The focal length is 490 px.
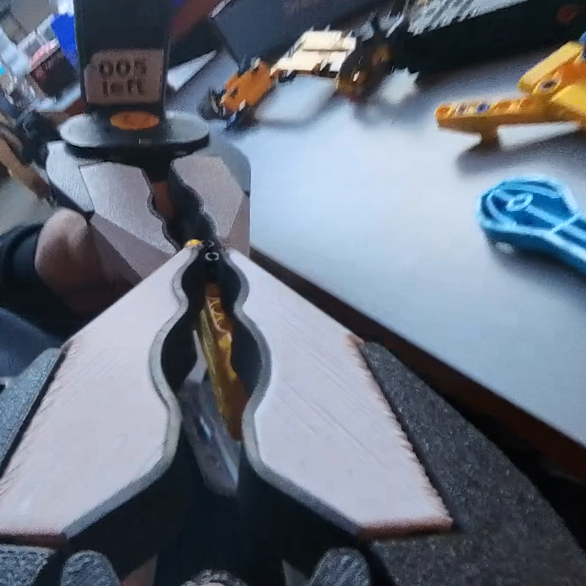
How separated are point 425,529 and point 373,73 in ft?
1.083

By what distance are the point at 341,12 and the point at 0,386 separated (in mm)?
430

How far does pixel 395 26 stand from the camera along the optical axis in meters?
0.287

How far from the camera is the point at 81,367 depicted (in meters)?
0.085

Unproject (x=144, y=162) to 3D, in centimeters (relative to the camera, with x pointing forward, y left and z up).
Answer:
(23.0, 7.4, 6.4)

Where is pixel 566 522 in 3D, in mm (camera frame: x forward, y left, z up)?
(128, -63, -55)

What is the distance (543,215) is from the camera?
0.171 m

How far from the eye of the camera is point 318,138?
32.8cm

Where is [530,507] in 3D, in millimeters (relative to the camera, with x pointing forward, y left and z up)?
(73, -31, -29)

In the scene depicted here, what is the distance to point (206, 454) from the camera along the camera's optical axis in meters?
0.193

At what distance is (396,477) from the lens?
73mm

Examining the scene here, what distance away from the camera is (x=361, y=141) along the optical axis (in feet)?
0.961

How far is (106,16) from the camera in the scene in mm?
217

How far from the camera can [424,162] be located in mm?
245
